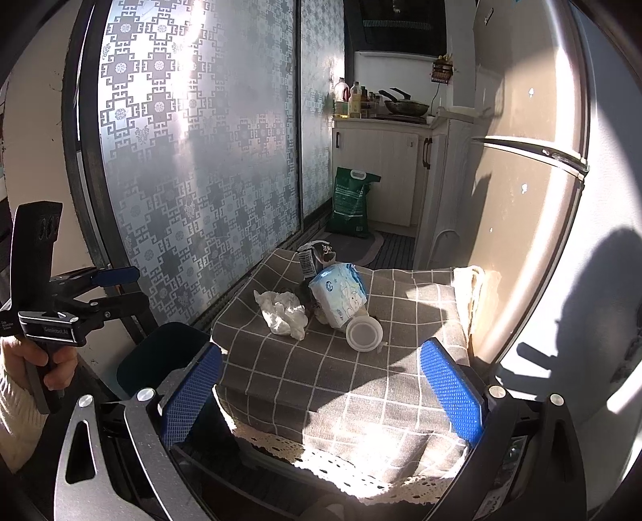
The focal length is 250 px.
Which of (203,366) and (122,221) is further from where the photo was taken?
(122,221)

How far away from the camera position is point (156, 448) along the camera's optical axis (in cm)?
4.2

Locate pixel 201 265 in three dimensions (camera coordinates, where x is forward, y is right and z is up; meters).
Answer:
(0.693, -0.367, 0.016)

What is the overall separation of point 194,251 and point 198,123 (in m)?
0.375

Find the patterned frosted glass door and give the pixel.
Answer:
(193, 160)

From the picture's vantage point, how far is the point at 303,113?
108.5cm

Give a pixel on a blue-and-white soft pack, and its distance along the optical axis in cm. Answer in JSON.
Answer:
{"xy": [341, 295], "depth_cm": 26.5}

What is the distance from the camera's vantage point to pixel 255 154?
80.6 centimetres

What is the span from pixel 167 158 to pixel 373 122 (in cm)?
118.9

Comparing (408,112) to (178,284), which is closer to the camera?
(178,284)

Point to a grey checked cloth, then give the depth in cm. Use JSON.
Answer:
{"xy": [321, 369], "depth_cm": 21.9}

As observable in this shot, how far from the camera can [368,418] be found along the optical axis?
0.586 ft

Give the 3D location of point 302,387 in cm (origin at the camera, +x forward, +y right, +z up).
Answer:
(20.8, -1.7, -10.8)

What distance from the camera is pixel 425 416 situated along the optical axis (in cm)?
17.1

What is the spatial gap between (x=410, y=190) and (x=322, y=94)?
2.661 ft

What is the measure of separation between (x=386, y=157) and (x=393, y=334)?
1323mm

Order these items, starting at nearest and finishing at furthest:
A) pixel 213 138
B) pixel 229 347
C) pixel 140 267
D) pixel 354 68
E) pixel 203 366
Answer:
pixel 203 366, pixel 229 347, pixel 140 267, pixel 213 138, pixel 354 68

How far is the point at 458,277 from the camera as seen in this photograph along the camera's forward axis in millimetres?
312

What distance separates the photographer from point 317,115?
1.243 m

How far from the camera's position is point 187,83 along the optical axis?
1.420 ft
